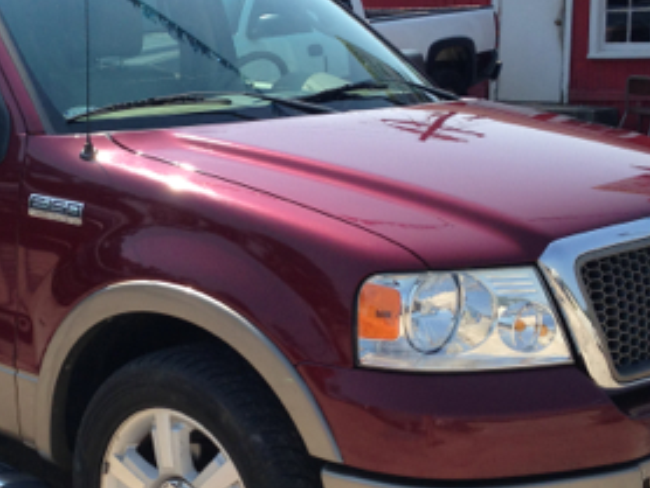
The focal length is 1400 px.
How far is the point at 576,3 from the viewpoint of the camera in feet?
55.7

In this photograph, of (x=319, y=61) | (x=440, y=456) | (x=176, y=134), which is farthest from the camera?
(x=319, y=61)

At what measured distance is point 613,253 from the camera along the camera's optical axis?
3.37 meters

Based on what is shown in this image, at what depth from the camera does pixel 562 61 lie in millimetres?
17236

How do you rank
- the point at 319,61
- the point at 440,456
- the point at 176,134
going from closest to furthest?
the point at 440,456 → the point at 176,134 → the point at 319,61

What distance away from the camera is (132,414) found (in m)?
3.57

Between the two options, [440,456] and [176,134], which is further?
[176,134]

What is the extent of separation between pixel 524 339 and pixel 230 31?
1767mm

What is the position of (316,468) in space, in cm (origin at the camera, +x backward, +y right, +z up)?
(-328, -2, -52)

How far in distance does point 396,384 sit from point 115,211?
924 millimetres

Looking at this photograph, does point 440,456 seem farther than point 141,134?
No

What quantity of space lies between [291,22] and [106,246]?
1461 millimetres

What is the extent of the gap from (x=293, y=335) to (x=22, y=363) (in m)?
1.00

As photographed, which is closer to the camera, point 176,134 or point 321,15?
point 176,134

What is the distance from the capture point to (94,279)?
3.62 meters

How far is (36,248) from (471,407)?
52.6 inches

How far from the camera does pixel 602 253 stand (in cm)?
334

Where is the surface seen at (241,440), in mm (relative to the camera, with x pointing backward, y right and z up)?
(-3288, -195, -462)

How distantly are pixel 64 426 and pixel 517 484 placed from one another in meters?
1.37

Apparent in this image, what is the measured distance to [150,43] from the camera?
4.29 m

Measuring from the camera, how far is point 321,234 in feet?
10.7

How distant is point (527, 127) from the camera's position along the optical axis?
4282 mm

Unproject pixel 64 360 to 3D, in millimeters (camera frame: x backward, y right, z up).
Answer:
(-3727, -701, -314)
